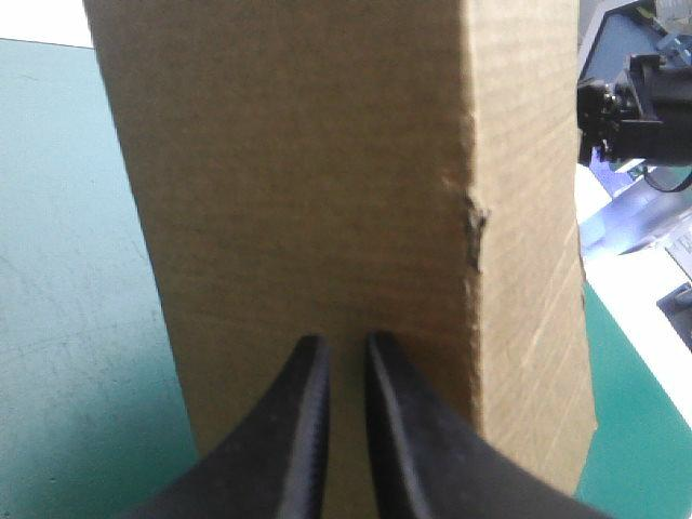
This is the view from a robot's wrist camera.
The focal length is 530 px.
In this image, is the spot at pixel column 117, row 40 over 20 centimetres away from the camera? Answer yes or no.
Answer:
No
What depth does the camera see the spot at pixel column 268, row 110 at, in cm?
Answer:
About 12 centimetres
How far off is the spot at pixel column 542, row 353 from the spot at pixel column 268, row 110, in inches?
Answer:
About 4 inches
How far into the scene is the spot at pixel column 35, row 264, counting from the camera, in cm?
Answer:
About 40 centimetres
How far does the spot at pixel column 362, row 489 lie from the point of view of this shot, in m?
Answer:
About 0.14 metres
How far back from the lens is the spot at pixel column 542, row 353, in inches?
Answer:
About 6 inches
